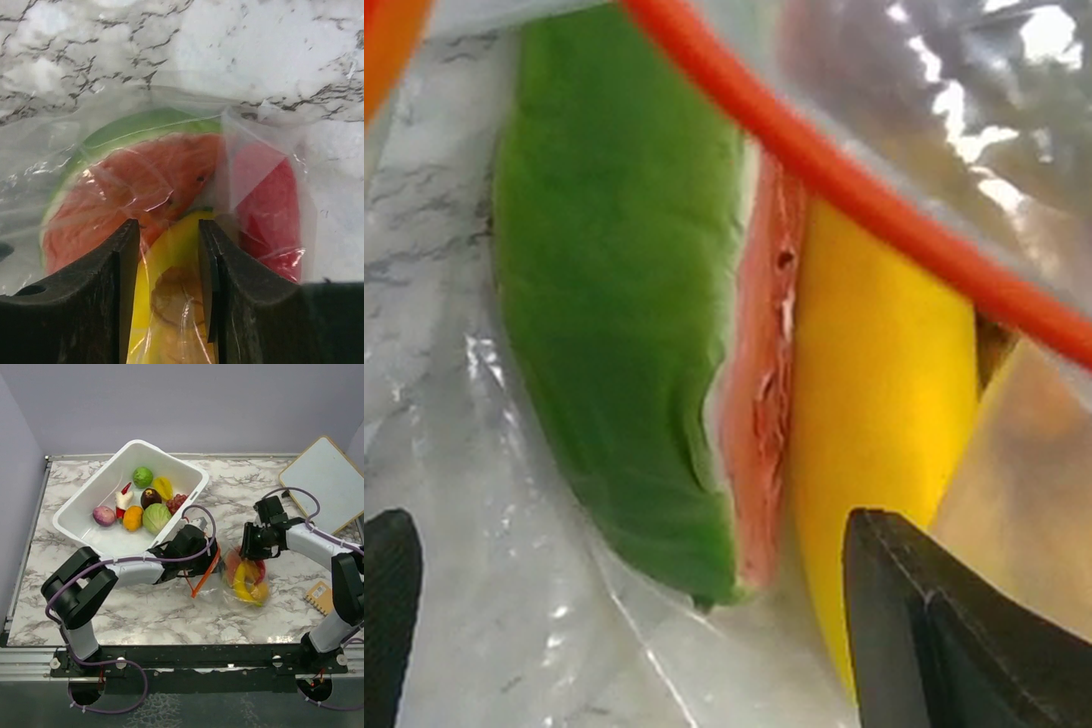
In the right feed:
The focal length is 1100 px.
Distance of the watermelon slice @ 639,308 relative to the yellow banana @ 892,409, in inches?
~2.5 in
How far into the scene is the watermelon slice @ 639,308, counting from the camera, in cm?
The watermelon slice @ 639,308 sits about 16.0 cm away.
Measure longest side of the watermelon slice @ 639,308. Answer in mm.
It measures roughly 81 mm.
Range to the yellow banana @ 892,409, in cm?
Its depth is about 20.1 cm.
